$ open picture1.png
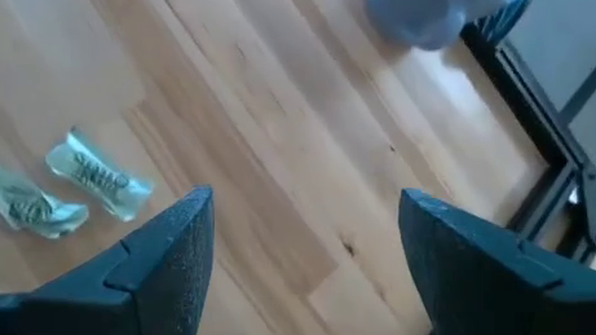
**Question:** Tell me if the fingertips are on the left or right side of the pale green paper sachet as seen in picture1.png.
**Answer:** right

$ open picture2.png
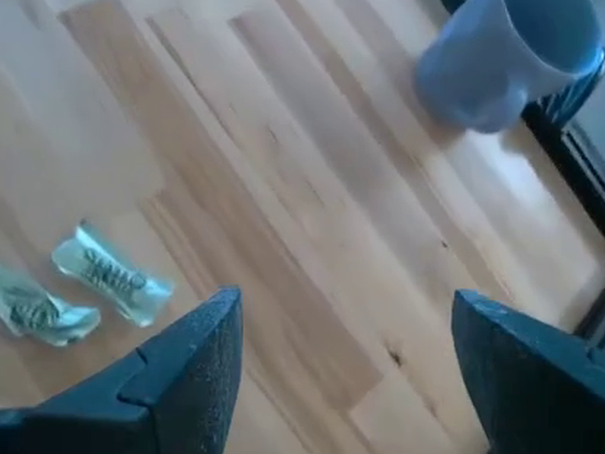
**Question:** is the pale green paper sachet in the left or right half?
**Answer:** left

